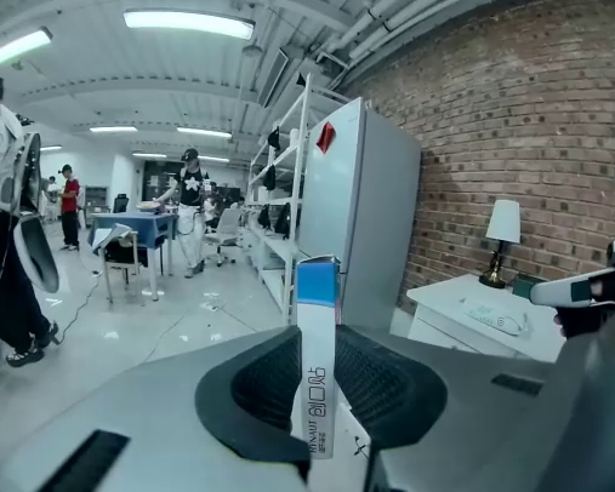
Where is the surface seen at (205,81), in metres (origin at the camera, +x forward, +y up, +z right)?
(2.144, 2.690, -1.726)

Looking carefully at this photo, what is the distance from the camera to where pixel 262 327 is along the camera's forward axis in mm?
1453

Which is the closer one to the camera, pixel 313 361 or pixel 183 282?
pixel 313 361

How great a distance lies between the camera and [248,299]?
1.863m

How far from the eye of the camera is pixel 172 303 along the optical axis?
1536 mm

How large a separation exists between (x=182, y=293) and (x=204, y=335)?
0.765 m

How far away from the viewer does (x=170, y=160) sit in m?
3.951

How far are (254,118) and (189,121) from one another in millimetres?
1613

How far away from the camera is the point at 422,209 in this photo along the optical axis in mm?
1073

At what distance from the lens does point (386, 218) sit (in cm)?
93.5

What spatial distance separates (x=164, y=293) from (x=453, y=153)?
2.770 metres

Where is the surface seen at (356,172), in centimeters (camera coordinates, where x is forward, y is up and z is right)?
(77.8, 33.5, 22.1)

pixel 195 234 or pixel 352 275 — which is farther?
pixel 195 234

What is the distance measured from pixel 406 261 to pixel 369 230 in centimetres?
52.0

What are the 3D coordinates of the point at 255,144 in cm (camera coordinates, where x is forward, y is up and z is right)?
(402.7, 246.8, -129.6)

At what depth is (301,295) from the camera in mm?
104

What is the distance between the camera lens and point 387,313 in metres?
1.156

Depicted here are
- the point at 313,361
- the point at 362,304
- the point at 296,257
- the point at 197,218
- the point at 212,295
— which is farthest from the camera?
the point at 197,218

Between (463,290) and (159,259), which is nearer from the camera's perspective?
(463,290)

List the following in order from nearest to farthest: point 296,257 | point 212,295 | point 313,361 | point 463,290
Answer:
1. point 313,361
2. point 463,290
3. point 296,257
4. point 212,295

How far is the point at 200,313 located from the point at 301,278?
1.796 metres

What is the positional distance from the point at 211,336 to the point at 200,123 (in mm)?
4473

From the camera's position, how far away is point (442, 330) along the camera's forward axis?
1.529ft
